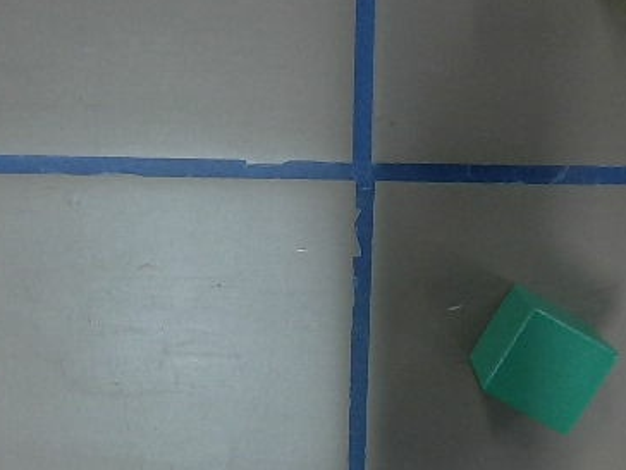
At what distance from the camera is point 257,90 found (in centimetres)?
41.8

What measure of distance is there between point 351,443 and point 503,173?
17.3 centimetres

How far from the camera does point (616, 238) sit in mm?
425

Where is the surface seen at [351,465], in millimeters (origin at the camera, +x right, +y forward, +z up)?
(22, 455, -132)

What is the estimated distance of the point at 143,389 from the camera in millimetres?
452

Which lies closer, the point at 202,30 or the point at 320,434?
the point at 202,30

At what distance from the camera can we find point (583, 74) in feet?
1.346

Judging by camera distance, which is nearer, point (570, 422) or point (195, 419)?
point (570, 422)

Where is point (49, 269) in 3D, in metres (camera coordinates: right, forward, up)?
(-0.146, 0.441, -0.019)

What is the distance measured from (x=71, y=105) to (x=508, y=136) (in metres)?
0.231

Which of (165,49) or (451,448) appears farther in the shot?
(451,448)

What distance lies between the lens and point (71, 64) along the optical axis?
42.0 cm

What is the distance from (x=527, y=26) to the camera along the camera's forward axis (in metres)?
0.407

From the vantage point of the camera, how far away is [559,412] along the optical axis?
39.1cm

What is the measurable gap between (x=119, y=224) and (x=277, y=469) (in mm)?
165

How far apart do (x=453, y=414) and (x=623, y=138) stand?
175mm

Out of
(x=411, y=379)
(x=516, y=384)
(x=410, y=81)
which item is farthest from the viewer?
(x=411, y=379)

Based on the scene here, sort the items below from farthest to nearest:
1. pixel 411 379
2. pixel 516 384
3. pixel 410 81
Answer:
pixel 411 379, pixel 410 81, pixel 516 384

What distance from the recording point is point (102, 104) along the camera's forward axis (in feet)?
1.387

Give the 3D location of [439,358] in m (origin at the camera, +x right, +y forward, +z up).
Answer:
(0.070, 0.441, -0.069)

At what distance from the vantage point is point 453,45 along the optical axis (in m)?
0.410

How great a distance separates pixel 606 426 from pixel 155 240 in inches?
10.65
